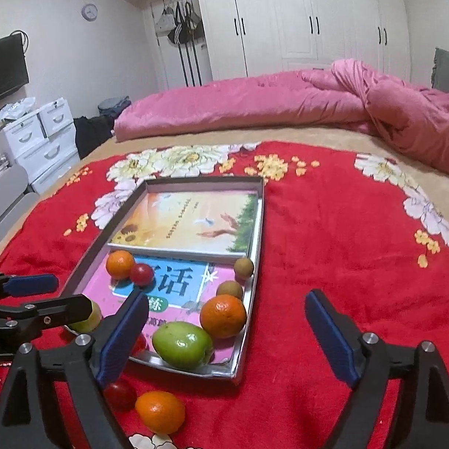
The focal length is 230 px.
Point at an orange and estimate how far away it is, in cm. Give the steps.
Location: (223, 316)
Edges: (199, 320), (246, 312)
Size in the image = √((246 - 199)² + (320 - 312)²) = 48 px
Physical size ≈ 4.1 cm
Distance from the camera = focal length × physical size / size in the image = 230 × 4.1 / 48 = 19.6 cm
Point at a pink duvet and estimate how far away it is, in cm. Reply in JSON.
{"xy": [241, 101], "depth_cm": 64.6}
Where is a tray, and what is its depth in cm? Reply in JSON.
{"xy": [188, 274], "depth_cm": 26.2}
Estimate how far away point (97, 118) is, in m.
1.388
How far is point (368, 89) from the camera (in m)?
0.471
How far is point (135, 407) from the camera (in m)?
0.135
